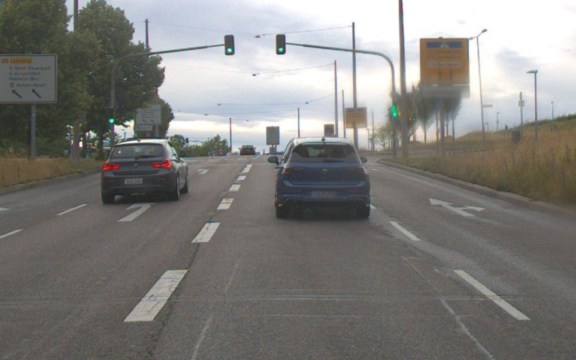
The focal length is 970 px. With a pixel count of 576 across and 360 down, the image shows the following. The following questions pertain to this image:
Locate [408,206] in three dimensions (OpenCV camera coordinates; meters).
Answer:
(2.54, 0.54, 20.38)

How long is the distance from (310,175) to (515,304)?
8.29 meters

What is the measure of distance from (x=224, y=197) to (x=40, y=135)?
2222cm

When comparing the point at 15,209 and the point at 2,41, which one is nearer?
the point at 15,209

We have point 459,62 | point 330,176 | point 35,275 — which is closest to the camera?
point 35,275

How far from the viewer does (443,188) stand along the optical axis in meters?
26.5

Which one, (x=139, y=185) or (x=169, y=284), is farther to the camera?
(x=139, y=185)

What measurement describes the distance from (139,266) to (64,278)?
3.39ft

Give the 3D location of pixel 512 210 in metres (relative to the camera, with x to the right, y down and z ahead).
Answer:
(4.50, 0.59, 19.17)

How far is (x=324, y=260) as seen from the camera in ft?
38.9

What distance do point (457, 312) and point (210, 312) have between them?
7.01 feet

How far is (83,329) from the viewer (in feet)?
26.2

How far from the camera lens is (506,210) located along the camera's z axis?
19.2 m

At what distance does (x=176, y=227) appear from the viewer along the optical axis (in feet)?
54.9

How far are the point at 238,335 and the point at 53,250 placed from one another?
23.1 feet

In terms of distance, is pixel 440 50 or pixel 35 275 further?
pixel 440 50

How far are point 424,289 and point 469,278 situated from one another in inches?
39.9

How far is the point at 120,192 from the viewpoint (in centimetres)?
2161

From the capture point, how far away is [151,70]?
60.8 meters

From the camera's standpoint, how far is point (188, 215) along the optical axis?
1910 cm

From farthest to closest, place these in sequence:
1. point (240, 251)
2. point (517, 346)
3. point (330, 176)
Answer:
point (330, 176) > point (240, 251) > point (517, 346)

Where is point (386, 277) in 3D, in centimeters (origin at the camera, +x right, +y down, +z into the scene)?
(107, 101, 1056)

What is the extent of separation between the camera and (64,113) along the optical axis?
43.3m
